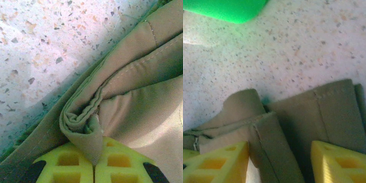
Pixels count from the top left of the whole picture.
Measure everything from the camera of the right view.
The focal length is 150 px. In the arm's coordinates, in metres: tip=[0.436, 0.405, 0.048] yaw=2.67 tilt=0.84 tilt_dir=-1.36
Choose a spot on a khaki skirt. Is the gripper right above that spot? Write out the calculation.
Khaki skirt: pixel (322, 114)
Where the gripper would land: (279, 148)
Gap right in the image ≈ 0.024 m
Gap up in the image ≈ 0.020 m
Image right, in the arm's axes = (cos(yaw), sin(yaw)) = (cos(2.67), sin(2.67)) = (-0.891, 0.454)
Image up, in the arm's axes = (-sin(yaw), cos(yaw)) = (-0.454, -0.891)
Move = gap right · image right + gap up · image up = 0.024 · (-0.891, 0.454) + 0.020 · (-0.454, -0.891) = (-0.030, -0.007) m
Target = tip + move = (0.436, 0.405) + (-0.030, -0.007) = (0.406, 0.398) m
Distance to move = √((-0.030)² + (-0.007)²) = 0.031 m
Lined up (within 0.02 m)? 0.031 ≥ 0.02, so no
